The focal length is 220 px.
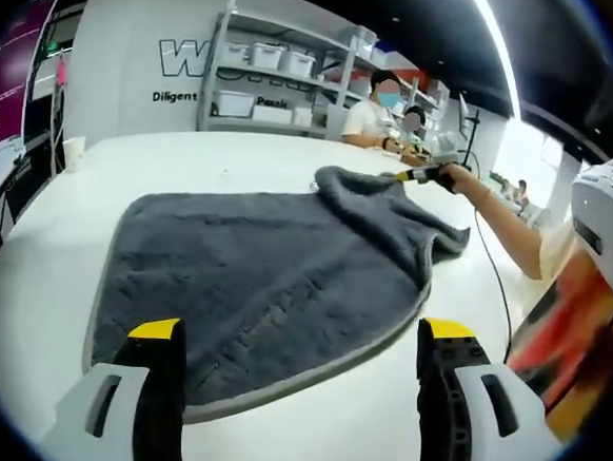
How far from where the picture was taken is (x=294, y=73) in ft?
6.263

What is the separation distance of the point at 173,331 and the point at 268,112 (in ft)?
8.315

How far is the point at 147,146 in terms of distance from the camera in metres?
0.569

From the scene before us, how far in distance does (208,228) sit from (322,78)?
285.3cm

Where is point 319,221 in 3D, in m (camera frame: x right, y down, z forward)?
(0.021, -0.015, 0.353)

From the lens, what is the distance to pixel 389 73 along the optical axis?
1.254 metres

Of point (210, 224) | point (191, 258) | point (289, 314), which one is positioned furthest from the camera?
point (210, 224)

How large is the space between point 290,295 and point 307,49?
3.280 meters

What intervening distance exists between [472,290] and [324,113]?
316.2 centimetres

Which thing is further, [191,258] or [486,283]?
[486,283]

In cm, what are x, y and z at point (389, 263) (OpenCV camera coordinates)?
(11.5, 4.6, 29.4)

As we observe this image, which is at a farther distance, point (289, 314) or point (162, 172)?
point (162, 172)

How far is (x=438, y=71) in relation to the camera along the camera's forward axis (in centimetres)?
331.3

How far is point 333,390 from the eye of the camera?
13.6 centimetres

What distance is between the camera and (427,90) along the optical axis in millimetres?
3825

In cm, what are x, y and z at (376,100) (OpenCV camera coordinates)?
(52.4, -94.8, 138.7)

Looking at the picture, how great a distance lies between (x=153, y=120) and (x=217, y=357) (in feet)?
8.813

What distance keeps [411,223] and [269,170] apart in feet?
1.163

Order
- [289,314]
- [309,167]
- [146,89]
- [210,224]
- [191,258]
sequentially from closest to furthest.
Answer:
1. [289,314]
2. [191,258]
3. [210,224]
4. [309,167]
5. [146,89]

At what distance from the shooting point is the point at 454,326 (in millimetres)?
86

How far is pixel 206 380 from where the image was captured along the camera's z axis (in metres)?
0.118

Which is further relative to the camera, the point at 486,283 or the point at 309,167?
the point at 309,167

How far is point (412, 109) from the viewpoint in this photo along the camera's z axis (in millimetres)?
1920
